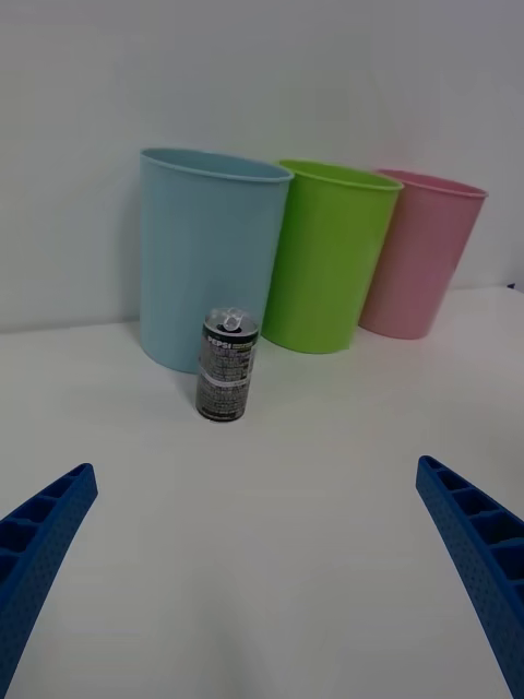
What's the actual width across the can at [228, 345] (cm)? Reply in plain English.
Side to side, the width of the can at [228, 345] is about 5.0 cm.
